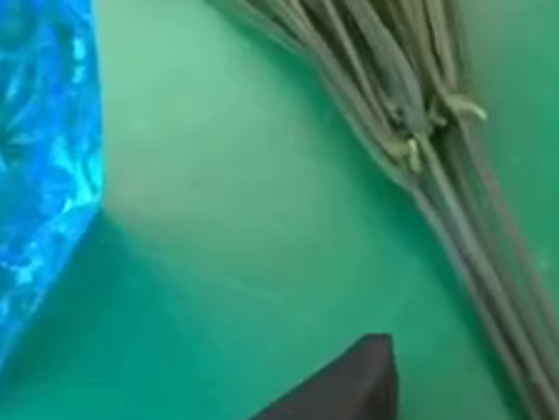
**Now determine: the spot at pixel <505, 304> or the spot at pixel <110, 105>, which is farther from the camera?**
the spot at pixel <110, 105>

**how far apart the spot at pixel <445, 316> and the spot at pixel <63, 147>
[millimetres] Roughly is fine. Write numbers in words.**
fifty-eight millimetres

**Please compute the straight-line distance between the spot at pixel <103, 190> and the spot at pixel <505, 304>. [millimetres] Roughly is fine. Write numbers in words.**
seventy millimetres

**What is the distance between the spot at pixel <110, 105> and the spot at pixel <473, 73>, measured point to point? [millimetres] Roughly is fine. Write numbers in words.**
sixty-seven millimetres

**What distance is the spot at pixel <103, 192> from the camera at? [millimetres] Roughly is fine. Write numbers in words.**
one hundred forty-three millimetres

**Please tell me the depth of the spot at pixel <63, 147> as seen from the camera. [millimetres] Roughly is fine. Write numbers in words.**
one hundred twenty-one millimetres

**Assess if the spot at pixel <445, 316> is at a larger distance from the camera than the spot at pixel <473, 73>. Answer yes or no.**
no

